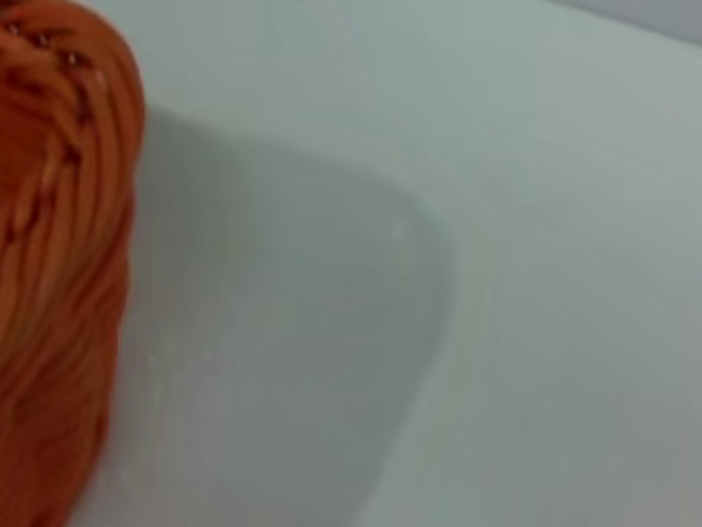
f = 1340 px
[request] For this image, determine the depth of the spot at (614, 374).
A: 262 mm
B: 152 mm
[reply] A
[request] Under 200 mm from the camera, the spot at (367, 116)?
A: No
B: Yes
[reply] A
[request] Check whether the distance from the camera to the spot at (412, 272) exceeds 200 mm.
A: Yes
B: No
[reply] A
